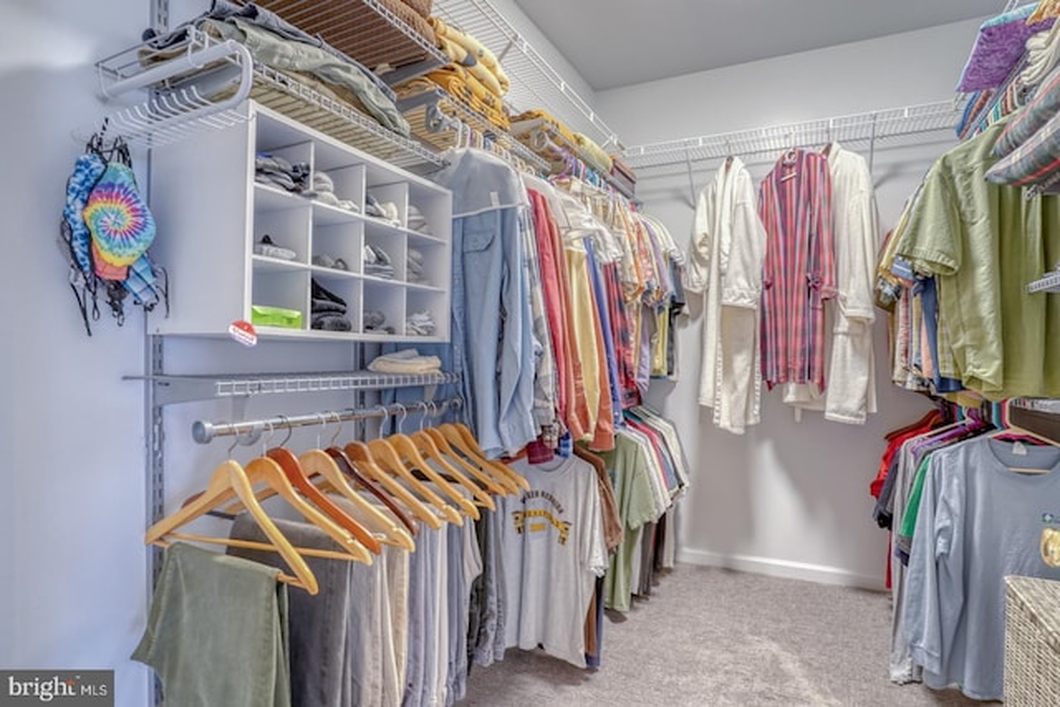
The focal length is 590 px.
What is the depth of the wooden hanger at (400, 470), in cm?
143.1
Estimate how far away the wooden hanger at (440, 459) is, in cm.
155.6
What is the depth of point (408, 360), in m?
1.637
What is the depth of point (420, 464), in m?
1.466
